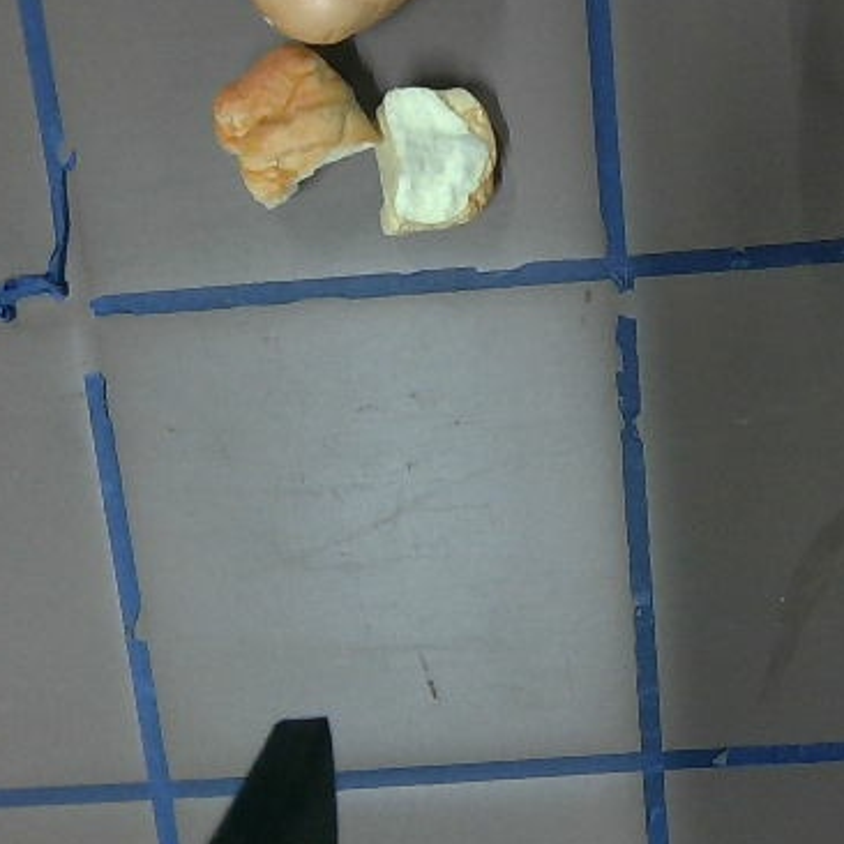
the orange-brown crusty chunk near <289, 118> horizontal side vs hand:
Left.
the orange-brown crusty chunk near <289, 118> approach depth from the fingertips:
0.271 m.
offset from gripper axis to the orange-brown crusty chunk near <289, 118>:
0.123 m to the left, 0.121 m up.
